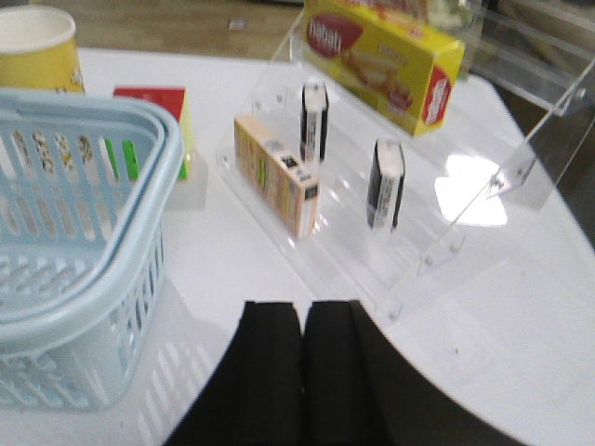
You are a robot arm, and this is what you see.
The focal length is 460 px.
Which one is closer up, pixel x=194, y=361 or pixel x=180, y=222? pixel x=194, y=361
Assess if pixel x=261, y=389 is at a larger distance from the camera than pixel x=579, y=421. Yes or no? no
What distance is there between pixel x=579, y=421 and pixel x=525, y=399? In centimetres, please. 4.6
